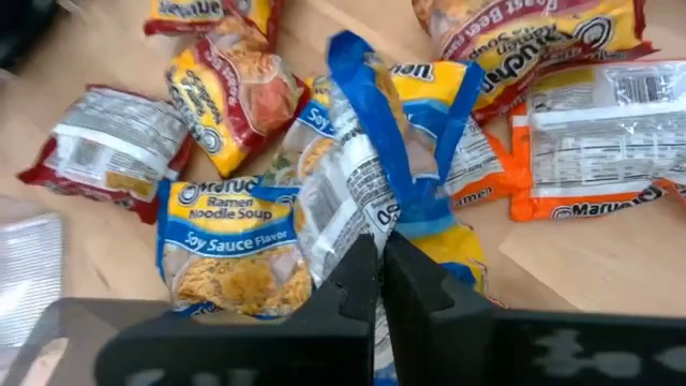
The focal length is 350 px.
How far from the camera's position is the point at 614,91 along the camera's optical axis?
0.232 m

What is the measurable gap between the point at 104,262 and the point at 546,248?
1.242 feet

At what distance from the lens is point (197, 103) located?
11.54 inches

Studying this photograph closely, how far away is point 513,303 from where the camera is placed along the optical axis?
244 mm

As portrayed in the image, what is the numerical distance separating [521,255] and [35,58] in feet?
1.827

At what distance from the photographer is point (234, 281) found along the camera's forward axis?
253 millimetres

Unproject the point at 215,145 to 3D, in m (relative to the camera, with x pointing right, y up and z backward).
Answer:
(-0.105, 0.041, -0.294)

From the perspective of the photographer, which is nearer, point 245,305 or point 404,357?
point 404,357

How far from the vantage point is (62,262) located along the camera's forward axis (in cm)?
32.9

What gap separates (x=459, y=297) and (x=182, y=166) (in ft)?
1.014

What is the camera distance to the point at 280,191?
27.0 cm

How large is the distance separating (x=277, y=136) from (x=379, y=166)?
0.219 meters

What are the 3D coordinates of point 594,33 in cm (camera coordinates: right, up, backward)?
(16.0, 10.1, -21.8)

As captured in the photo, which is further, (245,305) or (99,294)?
(99,294)

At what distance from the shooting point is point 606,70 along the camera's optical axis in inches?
9.29

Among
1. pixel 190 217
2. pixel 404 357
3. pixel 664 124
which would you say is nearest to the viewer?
pixel 404 357

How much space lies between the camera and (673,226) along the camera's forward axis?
0.759ft

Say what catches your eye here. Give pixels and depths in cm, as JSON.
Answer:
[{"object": "blue-and-white packet", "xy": [370, 182], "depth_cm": 10.0}]
